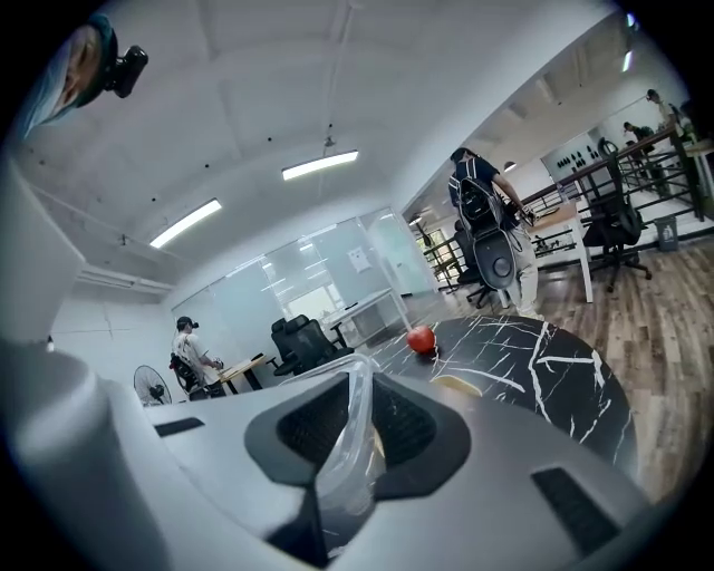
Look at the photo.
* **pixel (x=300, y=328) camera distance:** 212 centimeters
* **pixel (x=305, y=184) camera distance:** 306 centimeters
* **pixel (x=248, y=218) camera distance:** 288 centimeters
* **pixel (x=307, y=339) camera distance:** 205 centimeters
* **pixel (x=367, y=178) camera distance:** 369 centimeters
